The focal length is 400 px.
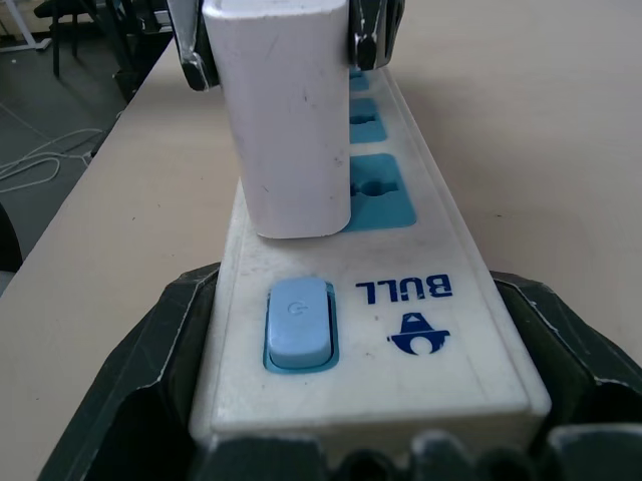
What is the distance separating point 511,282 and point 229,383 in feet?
0.190

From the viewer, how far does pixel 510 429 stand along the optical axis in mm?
60

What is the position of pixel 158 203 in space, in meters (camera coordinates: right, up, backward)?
(-0.069, 0.016, -0.173)

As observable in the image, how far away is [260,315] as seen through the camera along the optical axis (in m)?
0.073

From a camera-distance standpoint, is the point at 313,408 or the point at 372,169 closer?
the point at 313,408

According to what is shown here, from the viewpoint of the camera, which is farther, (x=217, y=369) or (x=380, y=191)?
(x=380, y=191)

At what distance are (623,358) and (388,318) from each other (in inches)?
1.43

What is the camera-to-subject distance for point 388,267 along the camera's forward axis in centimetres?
8.0

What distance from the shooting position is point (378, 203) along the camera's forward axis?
9.4cm

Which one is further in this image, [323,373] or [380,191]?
[380,191]

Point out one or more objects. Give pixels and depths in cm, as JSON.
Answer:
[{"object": "blue end switch", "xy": [296, 320], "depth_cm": 6.8}, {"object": "power strip", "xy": [401, 300], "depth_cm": 7.4}, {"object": "white charger", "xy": [286, 120], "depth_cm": 7.2}]

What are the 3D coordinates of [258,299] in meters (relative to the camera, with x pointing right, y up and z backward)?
(-0.011, -0.011, -0.076)

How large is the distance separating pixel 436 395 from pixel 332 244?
37 millimetres

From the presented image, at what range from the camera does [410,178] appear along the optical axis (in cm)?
10.2

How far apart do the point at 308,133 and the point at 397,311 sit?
37mm

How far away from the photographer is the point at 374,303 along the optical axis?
7.4 centimetres

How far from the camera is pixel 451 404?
60 mm

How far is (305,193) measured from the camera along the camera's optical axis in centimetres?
8.1
